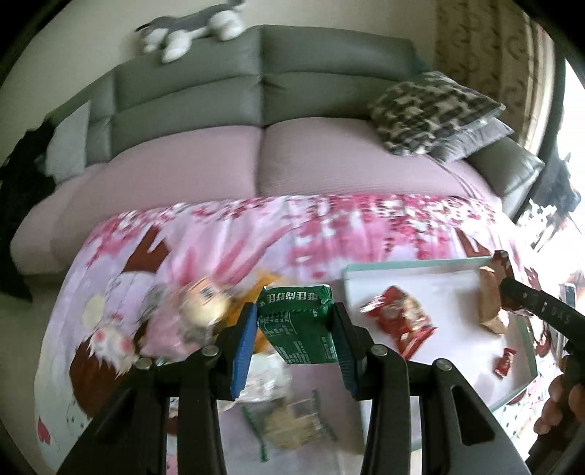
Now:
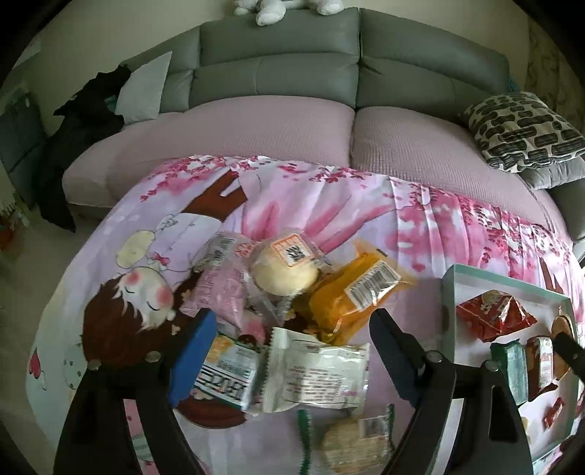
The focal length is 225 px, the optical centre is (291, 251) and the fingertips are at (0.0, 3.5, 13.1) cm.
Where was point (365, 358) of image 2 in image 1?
[280, 358]
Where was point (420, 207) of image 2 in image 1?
[317, 219]
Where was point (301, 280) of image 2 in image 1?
[215, 311]
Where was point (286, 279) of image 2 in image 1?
[203, 314]
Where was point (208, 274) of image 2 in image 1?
[152, 322]
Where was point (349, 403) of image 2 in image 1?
[278, 394]
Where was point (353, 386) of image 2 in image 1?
[277, 381]
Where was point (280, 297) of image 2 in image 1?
[204, 327]
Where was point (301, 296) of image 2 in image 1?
[219, 323]
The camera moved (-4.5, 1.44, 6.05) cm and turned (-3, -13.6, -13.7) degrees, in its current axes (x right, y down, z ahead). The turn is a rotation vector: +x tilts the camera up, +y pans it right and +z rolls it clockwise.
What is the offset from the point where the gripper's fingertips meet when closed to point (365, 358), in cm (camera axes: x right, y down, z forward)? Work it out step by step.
Match in image 1: (280, 358)
Lens distortion: too large to triangulate
Depth by eye ≈ 15.7 cm
Right of the camera ≈ 5.8 cm
Down from the camera ≈ 8.5 cm
From the fingertips = (right, down, depth) - fingertips = (5.8, 8.5, 15.7) - (0.0, 3.5, 13.1) = (5.8, 5.0, 2.6) cm
Would the fingertips close on that exact spot? no
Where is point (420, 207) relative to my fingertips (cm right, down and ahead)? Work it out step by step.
Match in image 1: (317, 219)
Lens distortion: too large to triangulate
Depth by eye ≈ 28.6 cm
Right of the camera ≈ 18.8 cm
Down from the camera ≈ -6.4 cm
From the fingertips = (right, down, depth) - fingertips = (18.8, -6.4, 28.6) - (0.0, 3.5, 13.1) = (18.8, -9.9, 15.5) cm
Would the fingertips close on that exact spot? no
